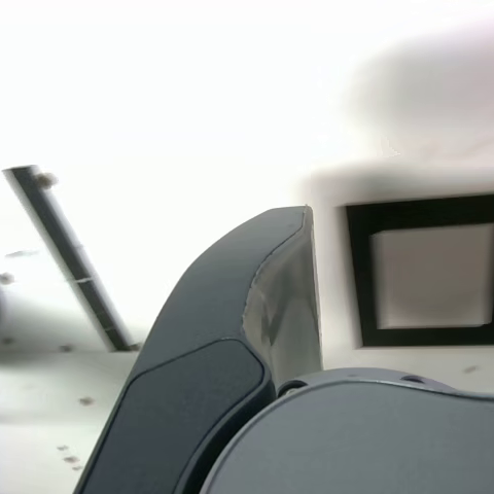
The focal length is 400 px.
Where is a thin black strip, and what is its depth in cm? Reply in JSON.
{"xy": [48, 221], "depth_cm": 24.7}
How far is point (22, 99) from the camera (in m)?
0.206
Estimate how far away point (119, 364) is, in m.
0.314
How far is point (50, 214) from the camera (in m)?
0.243
